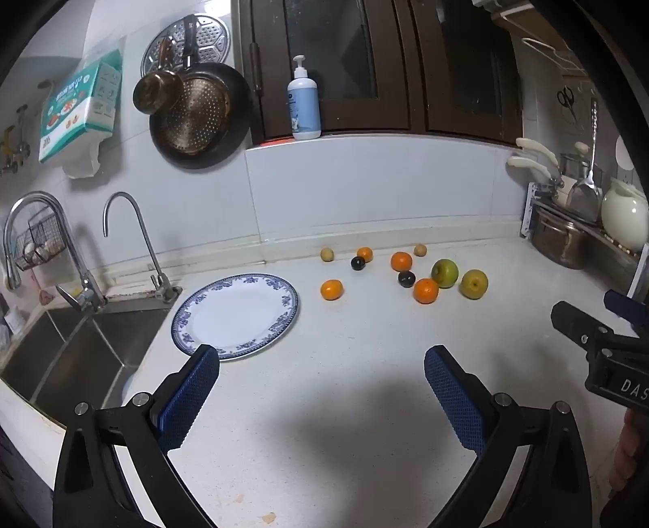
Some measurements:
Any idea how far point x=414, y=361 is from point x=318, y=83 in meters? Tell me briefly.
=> The distance is about 0.560 metres.
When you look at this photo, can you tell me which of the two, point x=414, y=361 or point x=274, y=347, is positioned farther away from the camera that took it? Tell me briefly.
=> Point x=274, y=347 is further away.
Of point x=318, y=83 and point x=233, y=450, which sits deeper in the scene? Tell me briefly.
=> Probably point x=318, y=83.
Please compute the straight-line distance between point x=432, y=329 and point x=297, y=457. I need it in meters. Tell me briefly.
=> approx 0.239 metres
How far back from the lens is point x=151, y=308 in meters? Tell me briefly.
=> It's roughly 0.453 metres from the lens.
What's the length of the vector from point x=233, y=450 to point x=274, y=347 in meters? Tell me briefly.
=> Approximately 0.152 metres.
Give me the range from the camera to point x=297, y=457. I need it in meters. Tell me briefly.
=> Roughly 0.192 metres from the viewpoint.
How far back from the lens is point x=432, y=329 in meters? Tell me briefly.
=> Somewhere near 0.320 metres.
